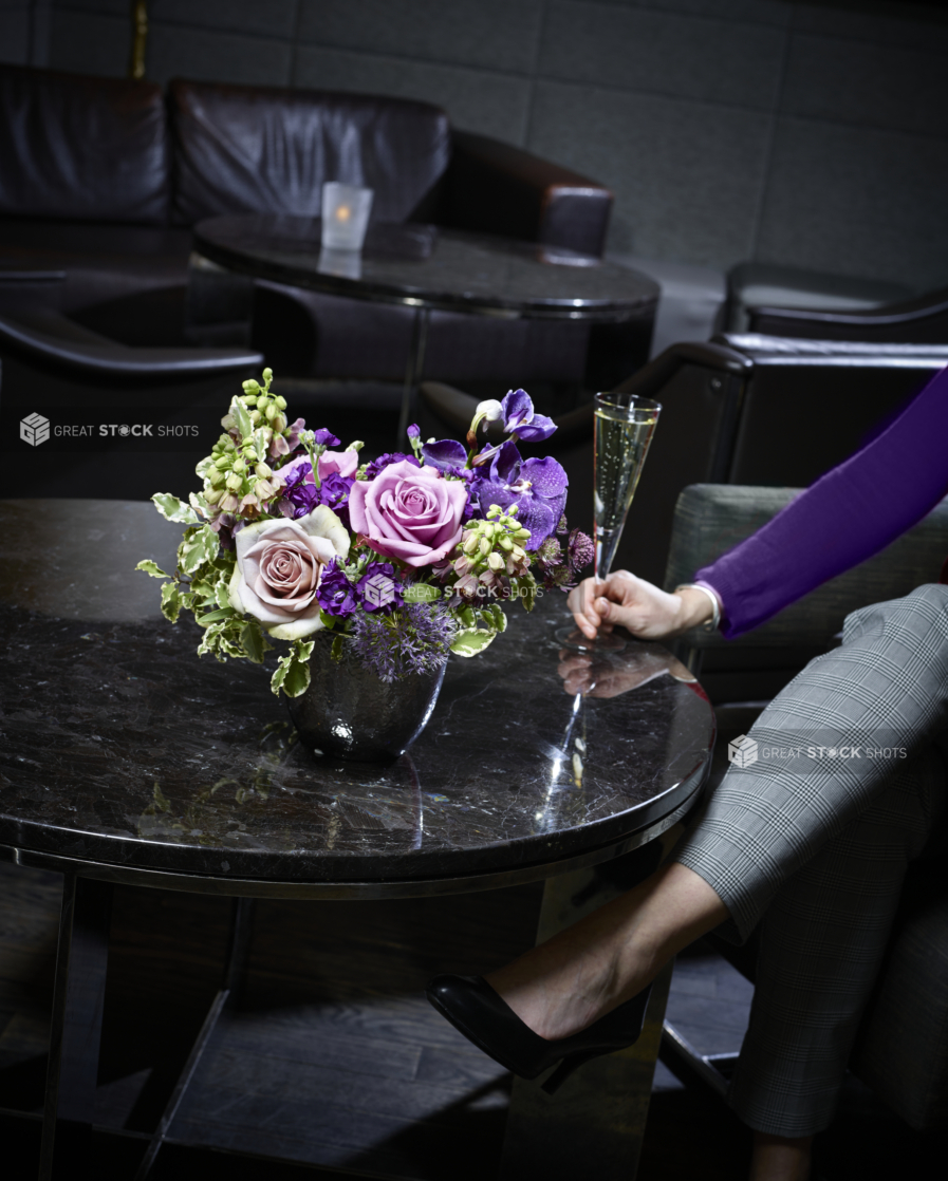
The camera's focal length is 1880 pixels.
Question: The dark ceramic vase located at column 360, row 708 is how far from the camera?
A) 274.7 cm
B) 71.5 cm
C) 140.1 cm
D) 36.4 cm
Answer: C

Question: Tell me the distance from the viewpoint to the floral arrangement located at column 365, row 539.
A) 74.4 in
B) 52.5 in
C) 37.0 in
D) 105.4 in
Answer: B

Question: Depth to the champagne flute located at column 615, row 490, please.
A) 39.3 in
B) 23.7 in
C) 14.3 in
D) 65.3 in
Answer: D

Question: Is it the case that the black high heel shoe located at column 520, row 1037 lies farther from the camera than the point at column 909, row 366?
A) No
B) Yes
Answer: A

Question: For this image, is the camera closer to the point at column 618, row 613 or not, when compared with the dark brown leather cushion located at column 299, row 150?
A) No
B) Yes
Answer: B

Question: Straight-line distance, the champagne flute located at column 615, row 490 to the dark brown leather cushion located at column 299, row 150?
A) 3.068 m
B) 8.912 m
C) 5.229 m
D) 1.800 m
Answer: A

